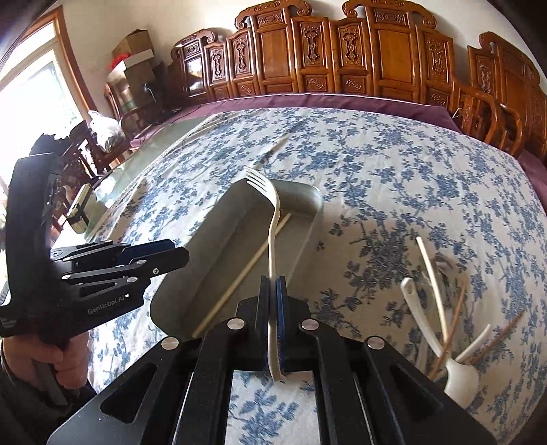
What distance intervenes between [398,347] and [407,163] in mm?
307

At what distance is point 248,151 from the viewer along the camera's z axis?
426 mm

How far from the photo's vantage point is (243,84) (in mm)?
1159

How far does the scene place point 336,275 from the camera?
217 millimetres

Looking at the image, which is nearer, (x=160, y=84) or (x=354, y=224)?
(x=354, y=224)

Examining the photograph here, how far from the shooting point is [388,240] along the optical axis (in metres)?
0.228

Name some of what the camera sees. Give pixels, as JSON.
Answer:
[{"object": "white spoon", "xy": [459, 378]}, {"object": "white fork", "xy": [271, 218]}]

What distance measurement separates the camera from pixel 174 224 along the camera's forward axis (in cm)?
32.7

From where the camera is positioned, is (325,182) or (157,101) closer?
(325,182)

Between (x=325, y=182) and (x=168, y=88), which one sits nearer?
(x=325, y=182)

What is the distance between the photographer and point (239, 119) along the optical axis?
22.54 inches

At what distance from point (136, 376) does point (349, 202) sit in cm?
29.2

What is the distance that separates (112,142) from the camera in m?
1.256

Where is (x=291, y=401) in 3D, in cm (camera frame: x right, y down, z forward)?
(1.8, 15.3, 14.4)

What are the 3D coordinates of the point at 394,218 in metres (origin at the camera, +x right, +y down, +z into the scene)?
(0.159, -0.017, 0.243)

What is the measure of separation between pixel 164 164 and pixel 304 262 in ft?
1.607

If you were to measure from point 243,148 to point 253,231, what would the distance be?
24.7 cm

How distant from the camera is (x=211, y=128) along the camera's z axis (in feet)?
1.899
